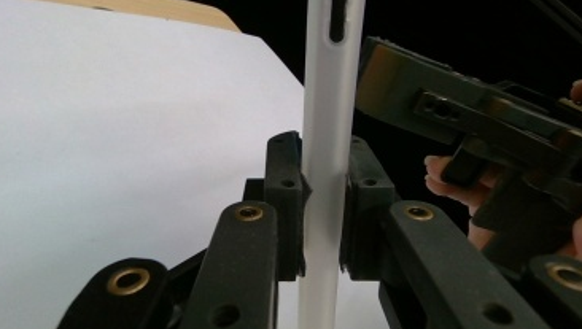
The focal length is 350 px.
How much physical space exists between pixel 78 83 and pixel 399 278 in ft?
0.986

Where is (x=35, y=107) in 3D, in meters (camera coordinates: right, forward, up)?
(-0.182, 0.245, 0.041)

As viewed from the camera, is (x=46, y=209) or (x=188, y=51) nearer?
(x=46, y=209)

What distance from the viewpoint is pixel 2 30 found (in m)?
0.268

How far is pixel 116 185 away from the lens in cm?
24.6

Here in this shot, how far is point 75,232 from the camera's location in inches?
8.23

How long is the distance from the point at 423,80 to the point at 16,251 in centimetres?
21.8

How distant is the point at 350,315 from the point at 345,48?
0.284 metres

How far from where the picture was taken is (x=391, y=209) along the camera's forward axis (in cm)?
7.8

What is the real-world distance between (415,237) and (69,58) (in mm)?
328

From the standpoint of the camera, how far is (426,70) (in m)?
0.117

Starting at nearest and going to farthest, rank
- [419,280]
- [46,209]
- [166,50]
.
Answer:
1. [419,280]
2. [46,209]
3. [166,50]

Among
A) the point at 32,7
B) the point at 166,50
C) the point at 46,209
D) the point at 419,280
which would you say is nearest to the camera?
the point at 419,280

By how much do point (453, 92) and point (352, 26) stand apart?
0.209 feet

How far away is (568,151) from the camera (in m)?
0.108

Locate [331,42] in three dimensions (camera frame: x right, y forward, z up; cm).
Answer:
(0.9, 7.5, 2.7)

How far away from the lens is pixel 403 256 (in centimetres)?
6.8

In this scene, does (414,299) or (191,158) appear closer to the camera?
(414,299)

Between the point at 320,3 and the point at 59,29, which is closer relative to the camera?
the point at 320,3

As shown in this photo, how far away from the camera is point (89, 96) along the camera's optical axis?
0.921 feet

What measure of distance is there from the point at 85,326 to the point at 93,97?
27.9 centimetres

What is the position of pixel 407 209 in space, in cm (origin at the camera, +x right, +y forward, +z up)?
(2.7, 7.8, -1.0)

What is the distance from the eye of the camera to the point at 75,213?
0.216 metres
